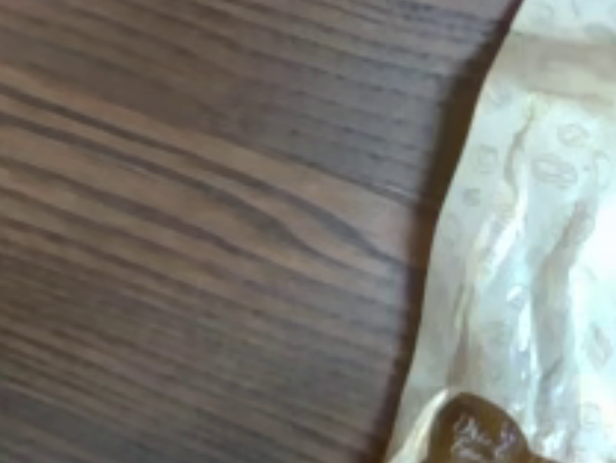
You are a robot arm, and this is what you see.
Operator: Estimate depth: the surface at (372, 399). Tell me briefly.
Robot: The depth is 221 millimeters.
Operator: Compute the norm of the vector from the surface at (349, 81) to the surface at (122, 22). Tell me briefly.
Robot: Around 53 millimeters, point to point.
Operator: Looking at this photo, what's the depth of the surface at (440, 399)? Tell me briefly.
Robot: It's 210 millimeters away.
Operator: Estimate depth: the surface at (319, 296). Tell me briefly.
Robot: 220 millimeters or so.
